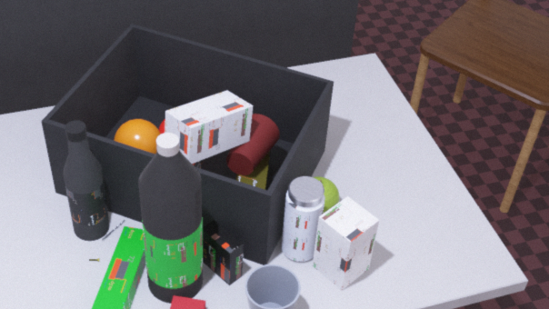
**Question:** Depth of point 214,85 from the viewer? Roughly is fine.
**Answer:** 1.5 m

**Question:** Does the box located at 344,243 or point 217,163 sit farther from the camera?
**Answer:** Point 217,163

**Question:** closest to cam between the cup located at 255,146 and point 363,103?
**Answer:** The cup located at 255,146

